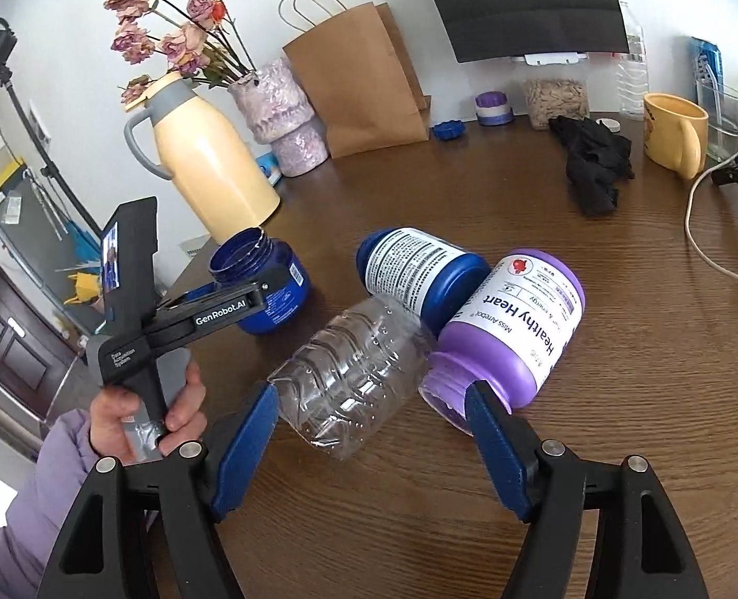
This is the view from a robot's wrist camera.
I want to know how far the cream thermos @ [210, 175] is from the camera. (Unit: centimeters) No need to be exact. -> 42
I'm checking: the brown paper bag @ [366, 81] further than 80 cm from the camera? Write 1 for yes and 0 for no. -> 0
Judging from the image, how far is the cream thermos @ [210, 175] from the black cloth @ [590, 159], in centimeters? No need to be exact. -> 50
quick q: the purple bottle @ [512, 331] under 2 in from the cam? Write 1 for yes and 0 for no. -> 0
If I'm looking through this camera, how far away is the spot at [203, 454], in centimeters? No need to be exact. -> 7
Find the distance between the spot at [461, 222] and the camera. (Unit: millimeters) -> 300
